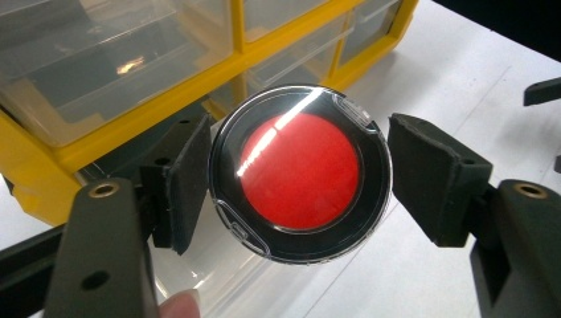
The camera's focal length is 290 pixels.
width of the round red-centred case?
It measures about 5.5 centimetres.
Checking: how far is the round red-centred case from my camera right now?
Around 8.8 centimetres.
